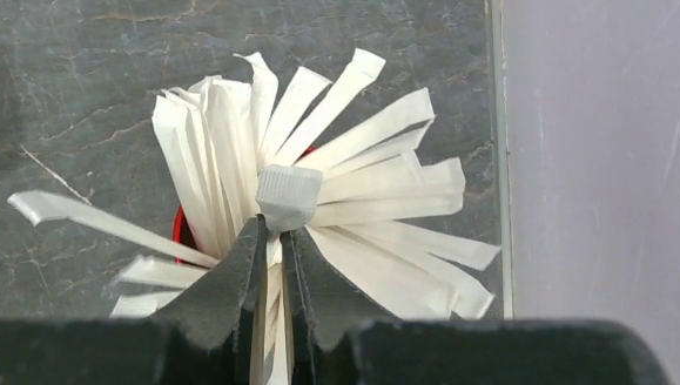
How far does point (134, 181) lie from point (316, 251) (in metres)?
0.31

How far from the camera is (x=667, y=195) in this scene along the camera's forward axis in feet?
1.23

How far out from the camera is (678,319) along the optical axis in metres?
0.37

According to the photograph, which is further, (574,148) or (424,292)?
(574,148)

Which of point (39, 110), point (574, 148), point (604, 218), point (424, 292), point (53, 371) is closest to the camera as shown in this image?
point (53, 371)

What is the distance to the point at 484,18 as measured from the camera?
49.7 centimetres

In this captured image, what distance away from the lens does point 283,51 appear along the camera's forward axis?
430 mm

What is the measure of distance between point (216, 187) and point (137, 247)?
213 mm

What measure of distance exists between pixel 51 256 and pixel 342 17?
312mm

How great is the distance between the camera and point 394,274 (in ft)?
0.70

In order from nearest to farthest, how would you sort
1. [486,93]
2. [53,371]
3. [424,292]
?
[53,371] → [424,292] → [486,93]

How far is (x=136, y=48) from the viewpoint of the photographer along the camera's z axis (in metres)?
0.39

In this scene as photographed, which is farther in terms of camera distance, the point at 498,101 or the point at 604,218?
the point at 498,101

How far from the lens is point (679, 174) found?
36.6 centimetres

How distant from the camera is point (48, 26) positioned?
1.215 ft

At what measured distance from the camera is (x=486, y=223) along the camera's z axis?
1.548ft

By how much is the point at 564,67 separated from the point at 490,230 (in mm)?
157

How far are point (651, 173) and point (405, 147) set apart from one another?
0.24m

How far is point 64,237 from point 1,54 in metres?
0.15

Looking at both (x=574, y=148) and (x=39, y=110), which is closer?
(x=39, y=110)

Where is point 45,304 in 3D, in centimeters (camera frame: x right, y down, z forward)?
(-21.7, 8.3, 35.3)

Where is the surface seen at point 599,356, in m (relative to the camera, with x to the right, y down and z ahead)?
(0.017, 0.010, 0.035)

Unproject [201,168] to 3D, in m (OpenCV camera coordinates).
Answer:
(-0.055, -0.010, 0.196)
